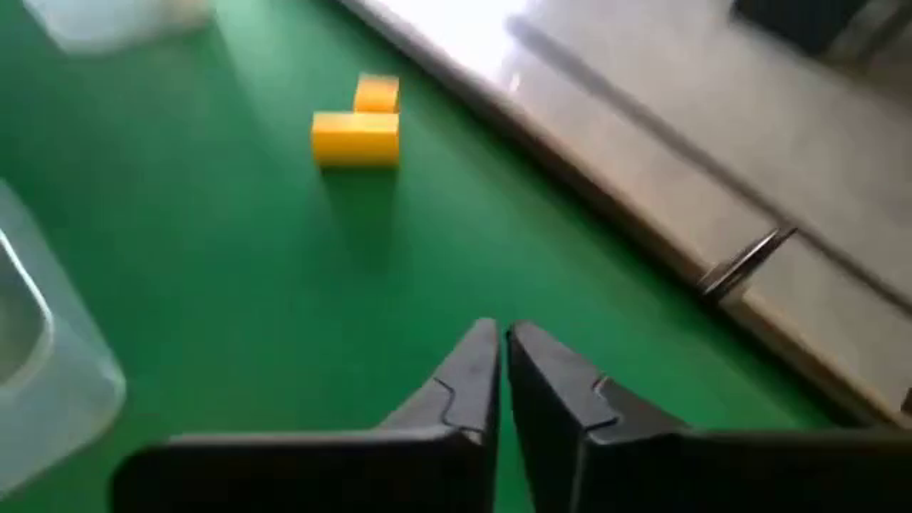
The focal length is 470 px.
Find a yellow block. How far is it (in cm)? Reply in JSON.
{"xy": [352, 136], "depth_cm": 31.9}
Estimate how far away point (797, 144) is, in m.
1.80
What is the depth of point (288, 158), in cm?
33.4
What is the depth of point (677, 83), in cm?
190.3
